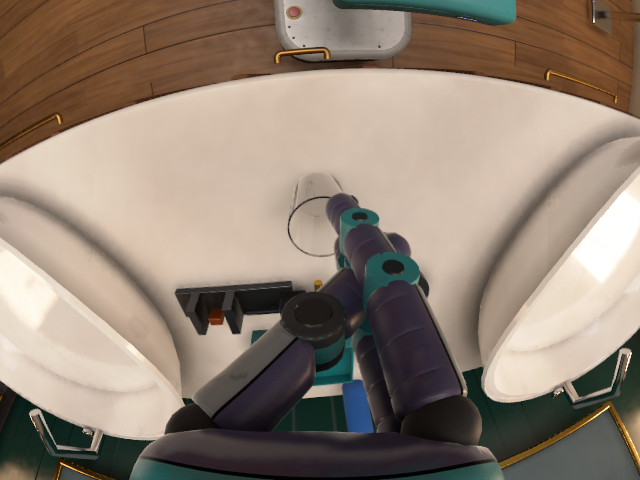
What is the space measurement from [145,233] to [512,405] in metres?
1.39

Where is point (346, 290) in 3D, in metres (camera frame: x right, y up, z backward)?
(0.007, -0.014, -0.081)

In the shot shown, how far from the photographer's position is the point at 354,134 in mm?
333

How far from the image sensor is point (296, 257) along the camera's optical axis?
0.42m

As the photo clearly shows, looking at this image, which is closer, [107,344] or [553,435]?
[107,344]

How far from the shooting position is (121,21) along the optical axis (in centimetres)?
76.6

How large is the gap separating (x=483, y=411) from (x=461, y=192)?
3.431 feet

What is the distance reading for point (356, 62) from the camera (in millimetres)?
988

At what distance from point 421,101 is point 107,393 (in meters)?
1.06

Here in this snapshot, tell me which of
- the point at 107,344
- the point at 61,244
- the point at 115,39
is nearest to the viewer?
the point at 61,244

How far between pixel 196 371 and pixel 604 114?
3.286 feet

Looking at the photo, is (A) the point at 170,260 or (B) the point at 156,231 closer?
(B) the point at 156,231

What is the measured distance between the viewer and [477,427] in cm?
3.9

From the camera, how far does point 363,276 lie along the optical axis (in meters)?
0.08

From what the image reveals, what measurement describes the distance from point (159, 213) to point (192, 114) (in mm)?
151

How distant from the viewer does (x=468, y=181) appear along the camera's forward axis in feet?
1.23

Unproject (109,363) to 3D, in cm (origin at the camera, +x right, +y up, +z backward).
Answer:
(-53.3, -31.3, -55.3)

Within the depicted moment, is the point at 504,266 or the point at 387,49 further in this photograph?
the point at 387,49

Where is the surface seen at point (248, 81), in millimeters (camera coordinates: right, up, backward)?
(-81, 181, -290)

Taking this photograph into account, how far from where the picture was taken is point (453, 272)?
18.38 inches

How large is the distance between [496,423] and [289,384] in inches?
50.49

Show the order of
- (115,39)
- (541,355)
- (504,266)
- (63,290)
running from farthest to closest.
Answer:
(115,39) > (541,355) > (504,266) > (63,290)

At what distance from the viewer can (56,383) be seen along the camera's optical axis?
59.6 cm
